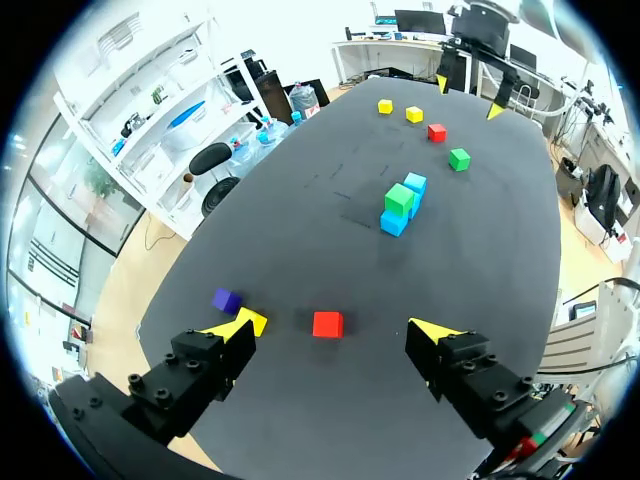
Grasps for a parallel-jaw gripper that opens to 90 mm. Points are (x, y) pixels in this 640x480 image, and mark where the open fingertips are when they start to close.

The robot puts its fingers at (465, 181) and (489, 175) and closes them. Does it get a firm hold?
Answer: No

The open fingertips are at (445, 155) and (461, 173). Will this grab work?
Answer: Yes

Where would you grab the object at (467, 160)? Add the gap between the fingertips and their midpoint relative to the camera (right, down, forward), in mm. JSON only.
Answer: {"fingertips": [[448, 154], [467, 172]], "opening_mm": 58, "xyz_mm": [246, -155, 328]}

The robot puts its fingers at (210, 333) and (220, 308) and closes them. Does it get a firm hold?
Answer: No

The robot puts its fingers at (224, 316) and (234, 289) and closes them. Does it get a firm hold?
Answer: Yes

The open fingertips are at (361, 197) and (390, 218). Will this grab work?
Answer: No

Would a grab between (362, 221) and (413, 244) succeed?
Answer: No

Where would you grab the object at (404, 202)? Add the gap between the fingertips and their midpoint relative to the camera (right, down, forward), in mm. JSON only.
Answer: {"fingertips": [[378, 205], [420, 213]], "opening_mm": 61, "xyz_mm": [98, -50, 284]}

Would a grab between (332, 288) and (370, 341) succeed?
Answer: No

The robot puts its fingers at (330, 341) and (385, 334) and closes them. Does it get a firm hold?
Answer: No

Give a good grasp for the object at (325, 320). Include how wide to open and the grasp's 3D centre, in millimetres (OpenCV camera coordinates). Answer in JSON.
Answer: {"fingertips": [[311, 325], [351, 326]], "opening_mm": 51, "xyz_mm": [1, 103, 250]}

